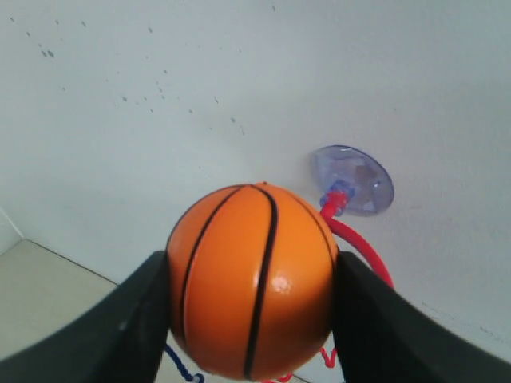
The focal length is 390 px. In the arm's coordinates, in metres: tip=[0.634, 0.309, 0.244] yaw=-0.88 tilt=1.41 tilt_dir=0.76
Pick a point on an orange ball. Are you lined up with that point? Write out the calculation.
Orange ball: pixel (252, 280)
Where the gripper would land, going straight down: (252, 279)
Gap right in the image: about 0.006 m
Gap up in the image: about -0.016 m
Image right, in the arm's axes = (cos(yaw), sin(yaw)) = (cos(-0.88), sin(-0.88)) = (0.637, -0.771)
Image up, in the arm's axes = (-sin(yaw), cos(yaw)) = (0.771, 0.637)
Move = gap right * image right + gap up * image up = 0.006 * (0.637, -0.771) + (-0.016) * (0.771, 0.637) = (-0.009, -0.015) m
New position = tip + move = (0.634, 0.309) + (-0.009, -0.015) = (0.625, 0.294) m
Length of the move = sqrt((-0.009)^2 + (-0.015)^2) = 0.017 m
Lined up (within 0.02 m)? 0.017 < 0.02, so yes
